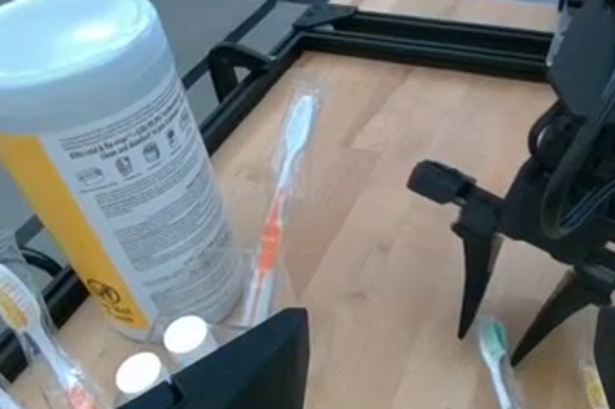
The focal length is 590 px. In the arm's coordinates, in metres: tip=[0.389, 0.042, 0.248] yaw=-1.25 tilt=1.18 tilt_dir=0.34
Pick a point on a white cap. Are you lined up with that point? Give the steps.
White cap: at (187, 337)
Where the gripper would land if lowered vertically: below the image
Error right in the image ≈ -0.124 m
Error up in the image ≈ 0.113 m
Image right, in the arm's axes = (cos(yaw), sin(yaw)) = (cos(-1.25), sin(-1.25)) = (0.315, -0.949)
Image up, in the arm's axes = (-sin(yaw), cos(yaw)) = (0.949, 0.315)
Move = error right * image right + error up * image up = -0.124 * (0.315, -0.949) + 0.113 * (0.949, 0.315) = (0.068, 0.153) m
Goal = tip + move = (0.389, 0.042) + (0.068, 0.153) = (0.457, 0.195) m
Distance to move = sqrt(0.068^2 + 0.153^2) = 0.167 m
Lined up (within 0.02 m)? 0.167 >= 0.02, so no
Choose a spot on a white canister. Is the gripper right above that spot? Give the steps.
White canister: at (58, 71)
Where the gripper would land if lowered vertically: below the image
Error right in the image ≈ -0.169 m
Error up in the image ≈ 0.177 m
Image right, in the arm's axes = (cos(yaw), sin(yaw)) = (cos(-1.25), sin(-1.25)) = (0.315, -0.949)
Image up, in the arm's axes = (-sin(yaw), cos(yaw)) = (0.949, 0.315)
Move = error right * image right + error up * image up = -0.169 * (0.315, -0.949) + 0.177 * (0.949, 0.315) = (0.115, 0.216) m
Goal = tip + move = (0.389, 0.042) + (0.115, 0.216) = (0.504, 0.258) m
Distance to move = sqrt(0.115^2 + 0.216^2) = 0.245 m
Lined up (within 0.02 m)? 0.245 >= 0.02, so no
